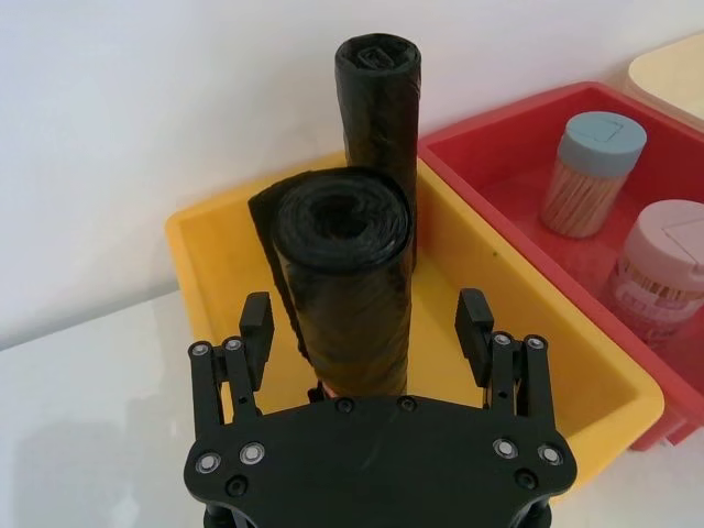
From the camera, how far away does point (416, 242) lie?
314 millimetres

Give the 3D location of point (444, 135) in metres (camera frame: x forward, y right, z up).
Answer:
(0.329, 0.071, 0.098)

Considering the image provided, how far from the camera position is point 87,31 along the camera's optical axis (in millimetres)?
210

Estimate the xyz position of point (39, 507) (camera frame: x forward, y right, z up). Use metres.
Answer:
(0.239, -0.174, -0.135)

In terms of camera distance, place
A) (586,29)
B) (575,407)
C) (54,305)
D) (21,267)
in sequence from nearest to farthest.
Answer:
1. (575,407)
2. (21,267)
3. (54,305)
4. (586,29)

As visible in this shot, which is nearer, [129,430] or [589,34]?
[129,430]

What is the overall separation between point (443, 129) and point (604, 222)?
0.470ft

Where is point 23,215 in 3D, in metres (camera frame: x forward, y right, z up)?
(0.262, -0.200, 0.030)

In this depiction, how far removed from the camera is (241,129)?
0.913ft

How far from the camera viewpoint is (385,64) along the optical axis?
0.210 meters

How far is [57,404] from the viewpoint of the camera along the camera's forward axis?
280 millimetres

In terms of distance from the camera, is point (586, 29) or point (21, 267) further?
point (586, 29)

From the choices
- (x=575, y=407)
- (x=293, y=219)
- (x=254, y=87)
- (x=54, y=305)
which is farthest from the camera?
(x=54, y=305)

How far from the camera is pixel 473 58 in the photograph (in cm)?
31.5

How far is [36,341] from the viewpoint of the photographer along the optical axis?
0.315 meters

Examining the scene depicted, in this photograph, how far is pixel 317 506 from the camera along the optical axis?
3.72 inches

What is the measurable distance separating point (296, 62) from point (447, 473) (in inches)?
9.56

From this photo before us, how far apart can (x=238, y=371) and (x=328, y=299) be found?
42 mm

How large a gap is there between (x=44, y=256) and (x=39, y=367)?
0.079 meters

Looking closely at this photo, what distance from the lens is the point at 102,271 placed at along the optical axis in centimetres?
31.4

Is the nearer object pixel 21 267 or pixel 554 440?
pixel 554 440

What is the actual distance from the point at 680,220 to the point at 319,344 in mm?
209

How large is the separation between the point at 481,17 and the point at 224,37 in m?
0.175
